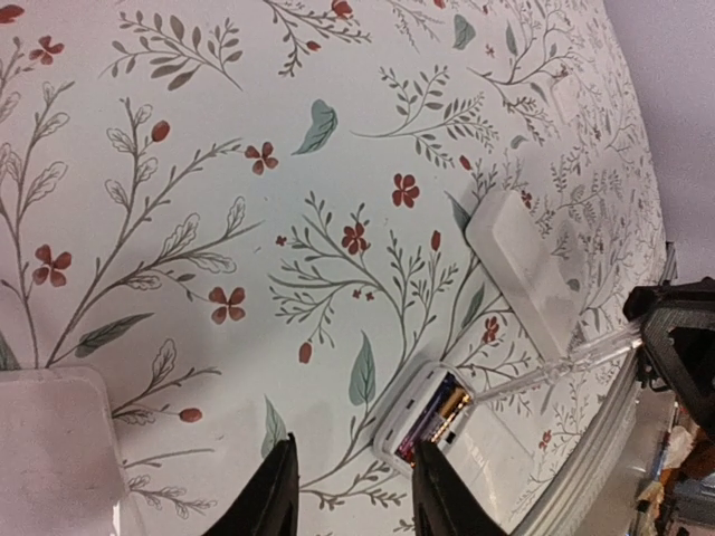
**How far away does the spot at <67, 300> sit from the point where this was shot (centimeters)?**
I'd say 9.7 cm.

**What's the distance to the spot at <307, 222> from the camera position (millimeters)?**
It's about 144 mm away.

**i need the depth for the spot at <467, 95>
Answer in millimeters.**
Close to 198 mm.

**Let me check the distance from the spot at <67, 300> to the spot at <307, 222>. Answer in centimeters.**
Close to 9.1 cm.

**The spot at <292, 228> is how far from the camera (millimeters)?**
141 mm from the camera.

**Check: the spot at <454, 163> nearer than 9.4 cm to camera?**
no

